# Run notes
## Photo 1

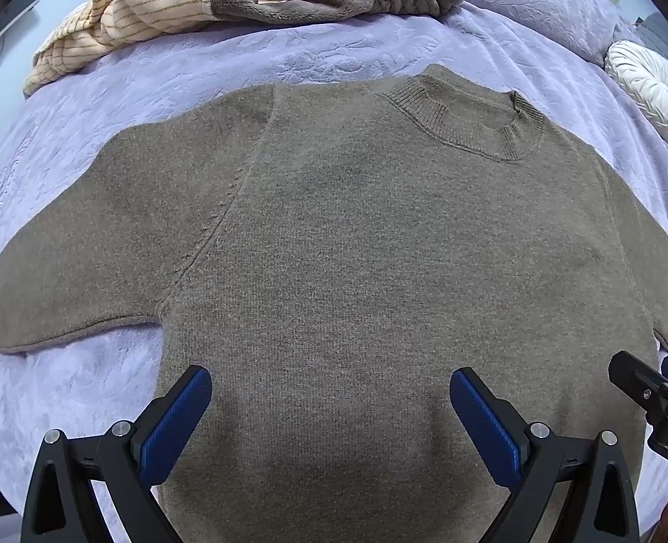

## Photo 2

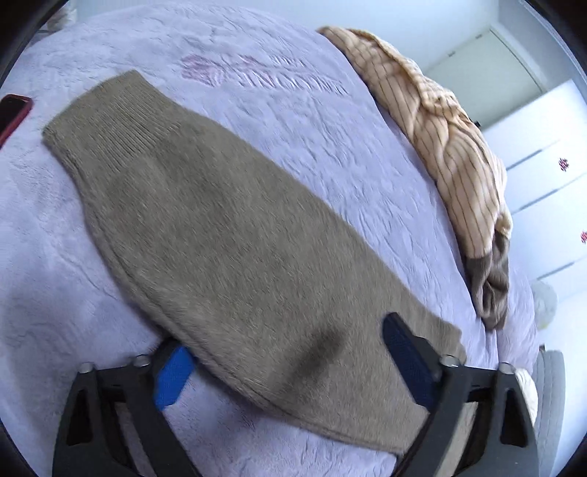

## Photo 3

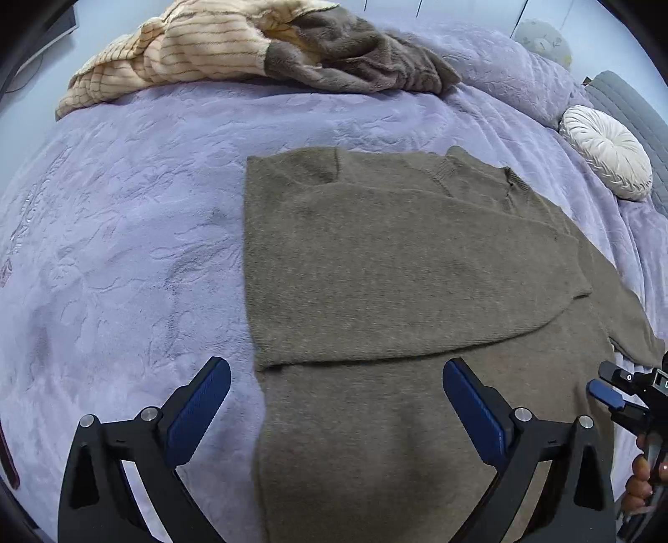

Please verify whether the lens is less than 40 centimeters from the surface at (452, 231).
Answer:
yes
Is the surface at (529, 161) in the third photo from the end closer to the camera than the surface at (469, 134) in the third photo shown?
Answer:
yes
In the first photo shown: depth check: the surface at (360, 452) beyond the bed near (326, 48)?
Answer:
no
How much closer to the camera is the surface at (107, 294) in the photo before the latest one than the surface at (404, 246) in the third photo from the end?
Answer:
8.6 centimeters
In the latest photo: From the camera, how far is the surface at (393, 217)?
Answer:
20.0 centimeters
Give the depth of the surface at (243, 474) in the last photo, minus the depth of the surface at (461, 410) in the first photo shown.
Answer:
2.5 centimeters
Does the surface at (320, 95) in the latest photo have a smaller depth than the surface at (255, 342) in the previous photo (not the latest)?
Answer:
no
